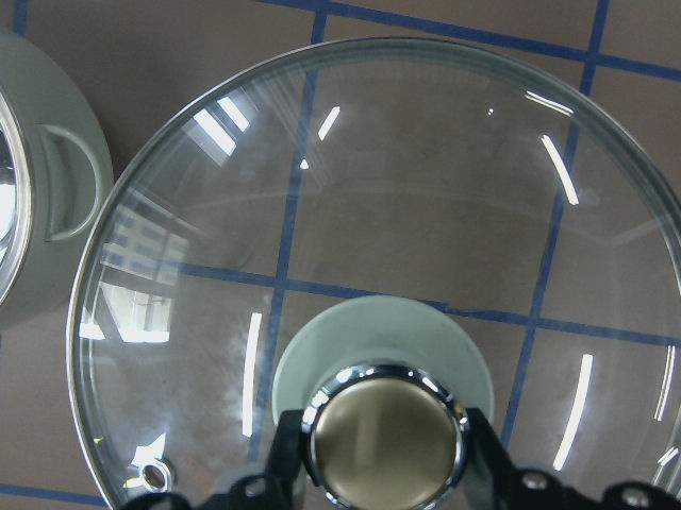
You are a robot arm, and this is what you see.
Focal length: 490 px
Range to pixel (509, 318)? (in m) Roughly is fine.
0.45 m
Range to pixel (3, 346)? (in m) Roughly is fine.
0.44 m
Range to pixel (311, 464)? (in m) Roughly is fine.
0.13 m
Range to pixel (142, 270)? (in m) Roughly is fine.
0.21 m
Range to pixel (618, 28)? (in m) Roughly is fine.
0.42 m
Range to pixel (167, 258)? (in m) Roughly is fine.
0.22 m
